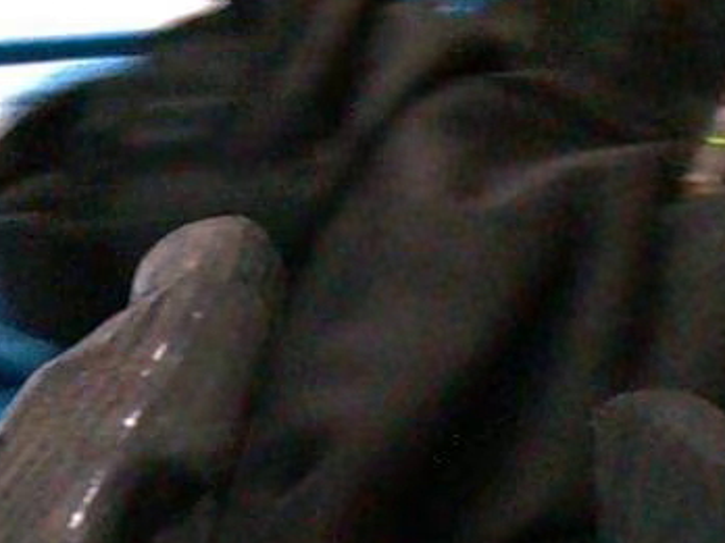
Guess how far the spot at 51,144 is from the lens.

The depth is 249 mm.

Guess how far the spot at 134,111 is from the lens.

The depth is 251 mm.

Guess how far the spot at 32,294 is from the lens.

The depth is 209 mm.

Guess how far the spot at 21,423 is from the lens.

The depth is 63 mm.

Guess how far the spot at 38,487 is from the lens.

The depth is 58 mm.

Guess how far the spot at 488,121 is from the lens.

The depth is 223 mm.

